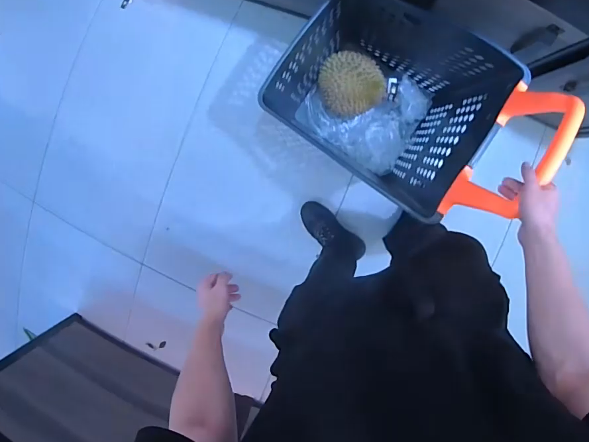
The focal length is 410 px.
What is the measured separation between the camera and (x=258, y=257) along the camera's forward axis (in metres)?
1.377

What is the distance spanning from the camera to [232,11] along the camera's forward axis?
1.252m

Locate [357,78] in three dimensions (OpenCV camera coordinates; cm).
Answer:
(16.6, -38.0, 103.8)

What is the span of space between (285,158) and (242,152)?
14.9 cm

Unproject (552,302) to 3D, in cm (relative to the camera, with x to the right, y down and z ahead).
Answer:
(29.0, 10.1, 39.4)

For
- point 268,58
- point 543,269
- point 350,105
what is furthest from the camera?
point 268,58

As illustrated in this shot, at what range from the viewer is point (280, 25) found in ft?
4.125

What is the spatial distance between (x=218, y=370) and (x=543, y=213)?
47.1cm

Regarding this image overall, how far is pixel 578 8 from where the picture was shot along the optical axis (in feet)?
1.683

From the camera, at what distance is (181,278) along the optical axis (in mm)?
1411

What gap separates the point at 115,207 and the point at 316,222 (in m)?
0.732

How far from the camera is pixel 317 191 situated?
52.06 inches

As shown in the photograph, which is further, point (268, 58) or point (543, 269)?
point (268, 58)

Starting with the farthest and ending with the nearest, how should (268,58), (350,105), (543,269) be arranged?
(268,58) > (350,105) > (543,269)

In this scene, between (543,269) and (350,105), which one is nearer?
(543,269)

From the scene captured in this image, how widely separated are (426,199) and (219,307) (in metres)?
0.468

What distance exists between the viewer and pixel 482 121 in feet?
2.455

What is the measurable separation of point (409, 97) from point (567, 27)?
22.01 inches

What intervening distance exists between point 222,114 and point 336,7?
60.6cm

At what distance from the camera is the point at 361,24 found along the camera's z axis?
40.41 inches

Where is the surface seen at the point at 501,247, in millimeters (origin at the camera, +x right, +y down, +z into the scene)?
(397, 57, 716)

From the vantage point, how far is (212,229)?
1.388 metres
